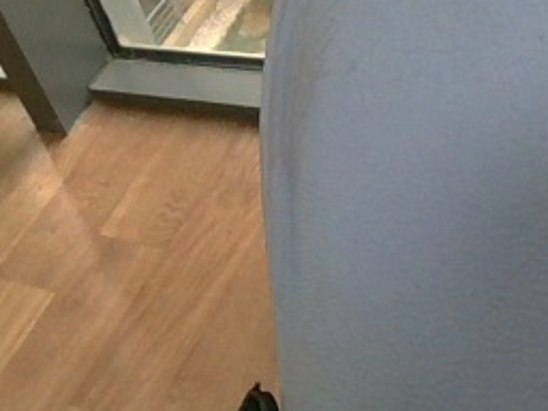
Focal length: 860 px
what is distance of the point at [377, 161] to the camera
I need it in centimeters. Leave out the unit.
7.6

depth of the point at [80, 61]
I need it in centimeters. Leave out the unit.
124.0

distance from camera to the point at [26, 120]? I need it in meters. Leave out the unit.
1.331

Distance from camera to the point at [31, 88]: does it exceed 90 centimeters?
Yes.

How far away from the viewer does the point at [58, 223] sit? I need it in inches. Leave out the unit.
45.2

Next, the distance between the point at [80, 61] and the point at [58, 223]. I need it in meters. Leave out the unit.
0.253

